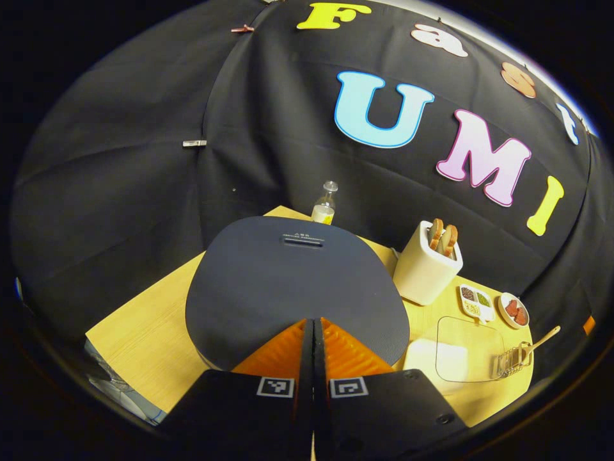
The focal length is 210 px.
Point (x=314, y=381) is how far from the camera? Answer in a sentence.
Point (x=314, y=381) sits 7.1 cm from the camera.
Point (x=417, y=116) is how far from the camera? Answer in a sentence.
Point (x=417, y=116) sits 47.8 cm from the camera.
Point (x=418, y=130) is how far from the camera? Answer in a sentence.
Point (x=418, y=130) sits 50.0 cm from the camera.
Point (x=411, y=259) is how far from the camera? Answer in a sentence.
Point (x=411, y=259) sits 43.2 cm from the camera.
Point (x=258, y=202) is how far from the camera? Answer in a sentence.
Point (x=258, y=202) sits 77.5 cm from the camera.
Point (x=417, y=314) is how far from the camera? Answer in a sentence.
Point (x=417, y=314) sits 41.4 cm from the camera.
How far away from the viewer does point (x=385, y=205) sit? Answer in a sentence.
Point (x=385, y=205) lies at roughly 63.2 cm from the camera.
